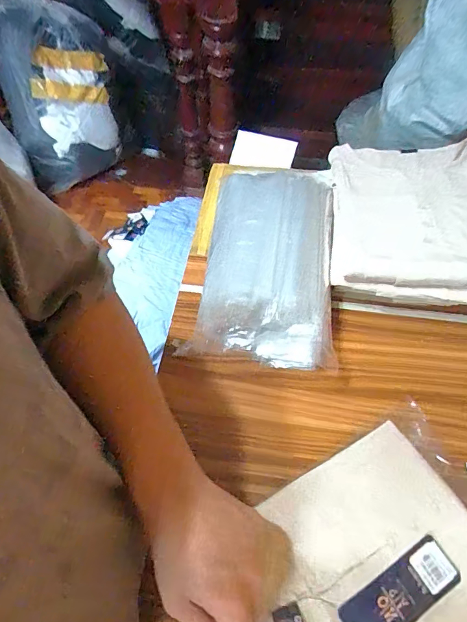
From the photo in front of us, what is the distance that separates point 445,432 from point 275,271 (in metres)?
0.283

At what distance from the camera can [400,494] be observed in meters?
0.419

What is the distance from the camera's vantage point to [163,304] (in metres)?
0.989

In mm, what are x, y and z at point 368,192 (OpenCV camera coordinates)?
(199, -175, 595)

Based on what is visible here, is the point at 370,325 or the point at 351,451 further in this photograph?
the point at 370,325

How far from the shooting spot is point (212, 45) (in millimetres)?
1337

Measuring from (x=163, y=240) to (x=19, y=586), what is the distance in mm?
892

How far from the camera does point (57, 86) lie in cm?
158.1

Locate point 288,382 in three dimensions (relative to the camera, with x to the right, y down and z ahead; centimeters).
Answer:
(7.1, 9.3, 52.5)

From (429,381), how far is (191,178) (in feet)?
5.175

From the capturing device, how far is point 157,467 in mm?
333

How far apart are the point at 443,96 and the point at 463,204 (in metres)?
0.789

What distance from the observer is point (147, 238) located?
3.489 feet

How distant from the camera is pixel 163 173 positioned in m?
1.903

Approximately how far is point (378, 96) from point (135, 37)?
3.922ft

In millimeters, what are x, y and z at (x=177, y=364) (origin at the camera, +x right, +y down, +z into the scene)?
(-75, 71, 540)

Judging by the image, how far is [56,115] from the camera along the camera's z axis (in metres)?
1.629

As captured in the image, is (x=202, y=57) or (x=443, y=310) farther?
(x=202, y=57)

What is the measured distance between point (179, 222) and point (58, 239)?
80.6cm

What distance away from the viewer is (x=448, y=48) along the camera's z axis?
3.693ft

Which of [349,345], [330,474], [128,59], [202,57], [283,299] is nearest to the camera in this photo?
[330,474]

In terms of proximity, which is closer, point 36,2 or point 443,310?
point 443,310

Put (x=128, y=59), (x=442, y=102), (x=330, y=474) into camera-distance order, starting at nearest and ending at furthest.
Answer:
(x=330, y=474) → (x=442, y=102) → (x=128, y=59)
